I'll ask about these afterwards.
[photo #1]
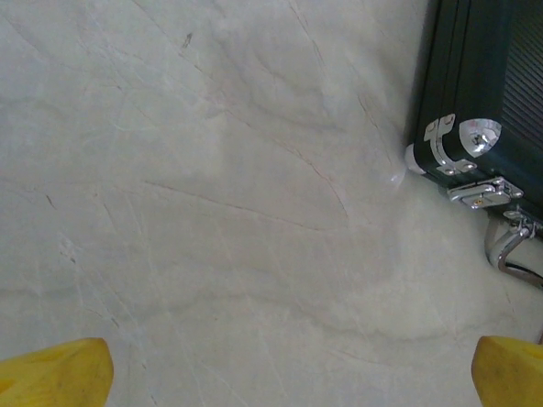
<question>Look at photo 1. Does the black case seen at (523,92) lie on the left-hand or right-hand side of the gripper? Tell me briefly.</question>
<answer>Right!</answer>
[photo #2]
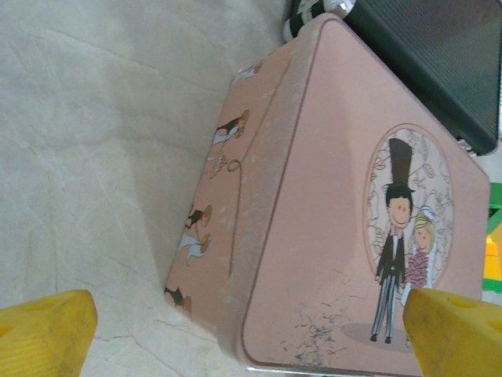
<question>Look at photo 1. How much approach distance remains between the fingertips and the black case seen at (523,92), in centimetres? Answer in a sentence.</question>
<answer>The black case seen at (523,92) is 14.9 centimeters ahead.</answer>
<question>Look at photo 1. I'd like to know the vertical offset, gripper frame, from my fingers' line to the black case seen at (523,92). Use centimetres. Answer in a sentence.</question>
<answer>Moving 4.9 centimeters up aligns it.</answer>
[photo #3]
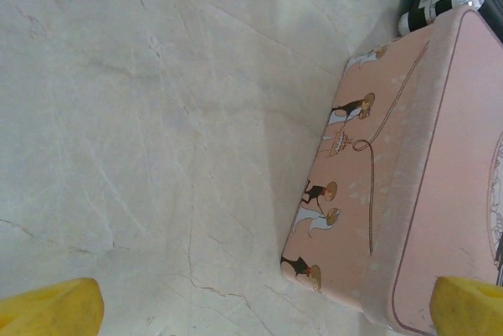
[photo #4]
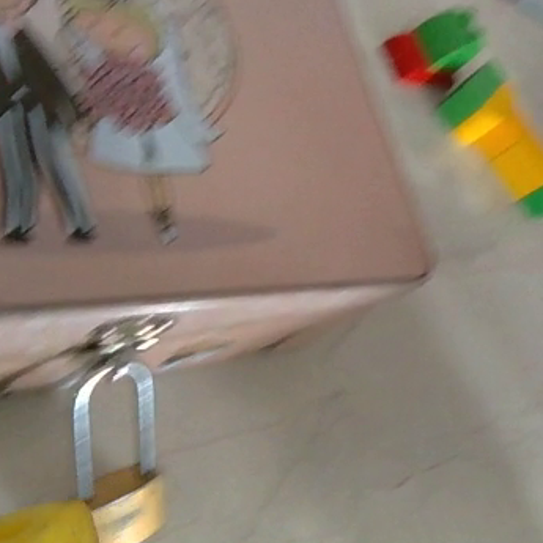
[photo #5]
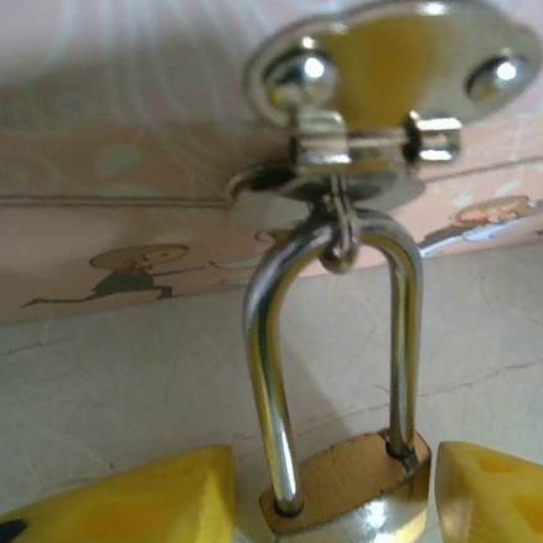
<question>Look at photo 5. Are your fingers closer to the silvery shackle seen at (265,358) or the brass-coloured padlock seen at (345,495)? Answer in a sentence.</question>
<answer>The closer one is the brass-coloured padlock.</answer>
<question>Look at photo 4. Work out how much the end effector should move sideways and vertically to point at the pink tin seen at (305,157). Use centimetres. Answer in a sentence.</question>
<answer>Shift 2.0 centimeters to the left and 2.2 centimeters up.</answer>
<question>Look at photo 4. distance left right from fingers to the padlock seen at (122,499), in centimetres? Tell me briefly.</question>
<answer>7.6 centimeters to the left.</answer>
